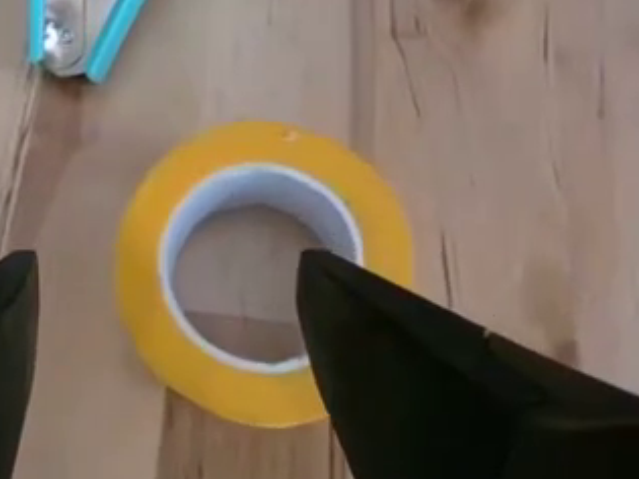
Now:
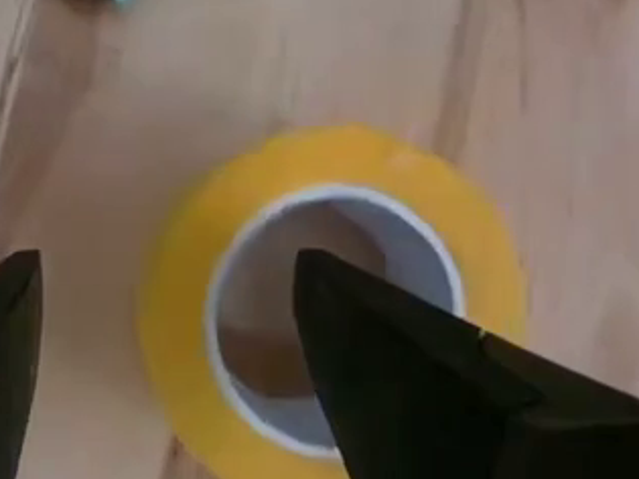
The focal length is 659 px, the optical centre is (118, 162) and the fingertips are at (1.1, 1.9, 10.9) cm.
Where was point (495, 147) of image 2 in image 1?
[401, 147]
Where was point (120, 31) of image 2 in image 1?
[100, 105]
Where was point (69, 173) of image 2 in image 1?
[68, 204]
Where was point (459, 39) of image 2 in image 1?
[355, 74]
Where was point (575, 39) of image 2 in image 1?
[447, 64]
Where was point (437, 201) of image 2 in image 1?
[326, 165]
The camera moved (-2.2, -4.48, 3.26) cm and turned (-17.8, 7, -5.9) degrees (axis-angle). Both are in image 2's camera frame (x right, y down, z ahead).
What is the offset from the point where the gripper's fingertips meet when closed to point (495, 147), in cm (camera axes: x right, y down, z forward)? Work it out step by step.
Match in image 1: (401, 147)
Lens distortion: small
Without the rotation = (401, 147) rotated by (17.8, -7, 5.9) degrees = (332, -34)
Disparity in y = -34 - 147 = -181 px
Pixels from centre = -34 - 162 = -196 px
Depth = (focal length * move down - pixels from centre * move ahead) / disparity = (659 * (-4.48) - (-196) * 3.26) / (-181) = (-2952.32 - (-638.96)) / (-181) = -2313.36 / (-181) = 12.8 cm
Right of the camera = (x - centre x) * depth / focal length = (495 - 118) * 12.8 / 659 = 7.3 cm
Down from the camera = (y - centre y) * depth / focal length = (147 - 162) * 12.8 / 659 = -0.3 cm
Offset = (right, down, depth) - fingertips = (7.3, -0.3, 12.8) - (1.1, 1.9, 10.9) = (6.2, -2.2, 1.9) cm
Would closing now pinch that exact spot? no
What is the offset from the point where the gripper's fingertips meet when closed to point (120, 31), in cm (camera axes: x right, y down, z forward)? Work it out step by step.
Match in image 1: (100, 105)
Lens distortion: small
Without the rotation = (100, 105) rotated by (17.8, -7, 5.9) degrees = (31, -122)
Disparity in y = -122 - 31 = -153 px
Pixels from centre = -122 - 162 = -284 px
Depth = (focal length * move down - pixels from centre * move ahead) / disparity = (659 * (-4.48) - (-284) * 3.26) / (-153) = (-2952.32 - (-925.84)) / (-153) = -2026.48 / (-153) = 13.2 cm
Right of the camera = (x - centre x) * depth / focal length = (120 - 118) * 13.2 / 659 = 0.0 cm
Down from the camera = (y - centre y) * depth / focal length = (31 - 162) * 13.2 / 659 = -2.6 cm
Offset = (right, down, depth) - fingertips = (0.0, -2.6, 13.2) - (1.1, 1.9, 10.9) = (-1.1, -4.5, 2.3) cm
Would closing now pinch that exact spot? no
